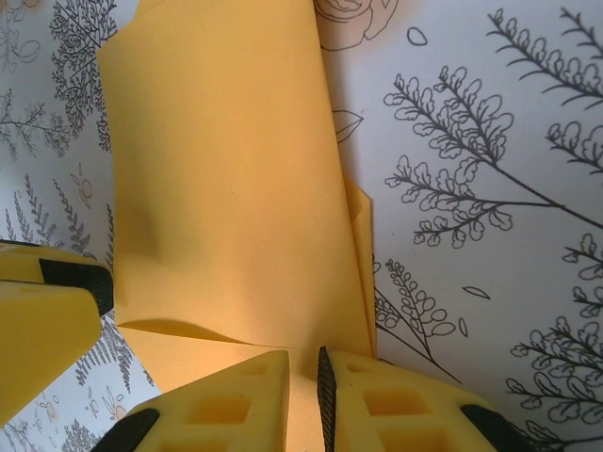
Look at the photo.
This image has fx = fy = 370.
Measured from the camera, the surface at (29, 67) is 15.9 centimetres away.
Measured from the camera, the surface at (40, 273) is 11.9 centimetres away.
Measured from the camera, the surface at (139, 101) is 11.3 centimetres away.
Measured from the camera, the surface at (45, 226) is 17.4 centimetres away.
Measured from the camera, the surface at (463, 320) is 7.4 centimetres away.
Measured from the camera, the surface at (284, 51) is 8.2 centimetres away.
